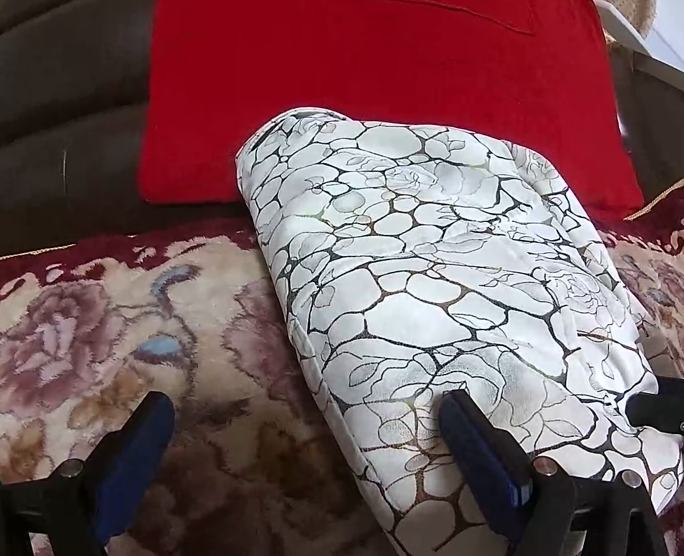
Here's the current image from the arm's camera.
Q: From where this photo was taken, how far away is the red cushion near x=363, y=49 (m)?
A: 0.406
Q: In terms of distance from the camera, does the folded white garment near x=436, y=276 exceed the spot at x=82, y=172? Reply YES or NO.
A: NO
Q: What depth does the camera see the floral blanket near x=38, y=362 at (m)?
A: 0.156
